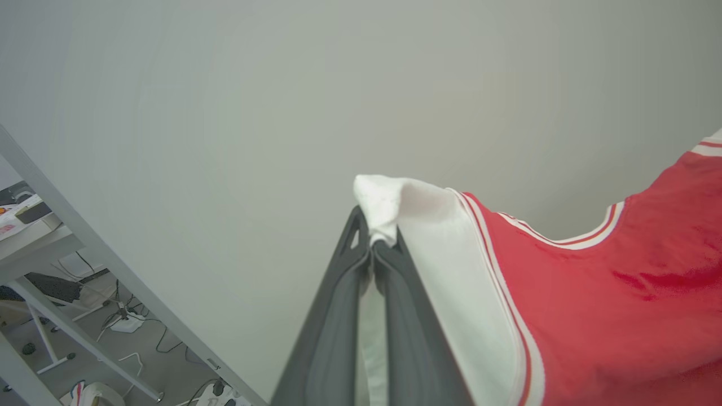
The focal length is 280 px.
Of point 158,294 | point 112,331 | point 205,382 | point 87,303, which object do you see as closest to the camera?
point 158,294

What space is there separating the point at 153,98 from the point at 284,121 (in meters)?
0.158

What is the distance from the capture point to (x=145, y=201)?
344 millimetres

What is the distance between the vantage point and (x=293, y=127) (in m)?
0.331

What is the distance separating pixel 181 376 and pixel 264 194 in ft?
3.657

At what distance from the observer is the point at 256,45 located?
0.310 metres

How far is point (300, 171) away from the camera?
348 mm

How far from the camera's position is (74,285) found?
1839 mm

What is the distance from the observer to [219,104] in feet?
1.053

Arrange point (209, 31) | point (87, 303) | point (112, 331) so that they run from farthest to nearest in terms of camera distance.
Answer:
1. point (87, 303)
2. point (112, 331)
3. point (209, 31)

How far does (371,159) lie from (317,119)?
0.084 metres

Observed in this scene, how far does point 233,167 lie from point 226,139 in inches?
1.38

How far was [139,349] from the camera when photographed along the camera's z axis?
1242 mm

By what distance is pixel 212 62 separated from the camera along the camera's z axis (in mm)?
309

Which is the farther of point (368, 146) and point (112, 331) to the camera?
point (112, 331)

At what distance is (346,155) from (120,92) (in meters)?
0.284

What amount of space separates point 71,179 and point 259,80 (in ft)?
0.855

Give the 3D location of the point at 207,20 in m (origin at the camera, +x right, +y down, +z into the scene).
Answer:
(-0.170, -0.197, 0.301)

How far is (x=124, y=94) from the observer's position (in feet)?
1.054

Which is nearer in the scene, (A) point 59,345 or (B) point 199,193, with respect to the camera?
(B) point 199,193

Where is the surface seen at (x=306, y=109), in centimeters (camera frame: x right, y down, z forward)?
(-6.4, -10.3, 33.0)

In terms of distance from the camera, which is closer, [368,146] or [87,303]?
[368,146]

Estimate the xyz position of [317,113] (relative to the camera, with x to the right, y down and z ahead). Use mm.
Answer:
(-50, -98, 332)
